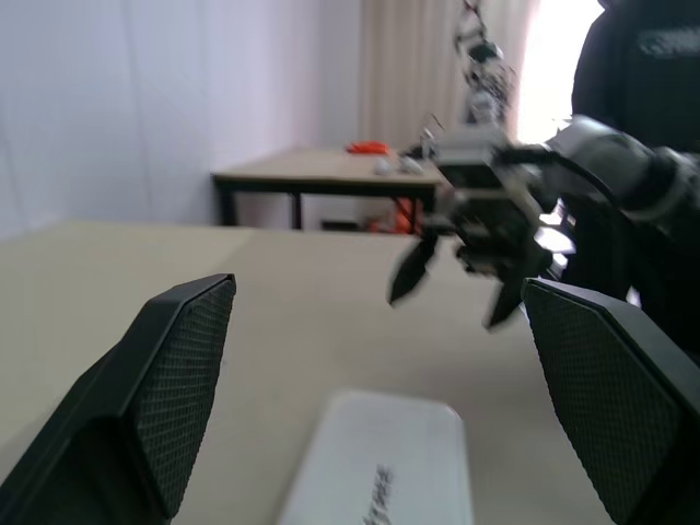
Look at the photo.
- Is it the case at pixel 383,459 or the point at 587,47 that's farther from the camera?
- the point at 587,47
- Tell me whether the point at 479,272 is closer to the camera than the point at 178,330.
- no
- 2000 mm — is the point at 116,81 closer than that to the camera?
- yes
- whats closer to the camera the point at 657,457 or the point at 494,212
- the point at 657,457
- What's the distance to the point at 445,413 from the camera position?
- 310 mm
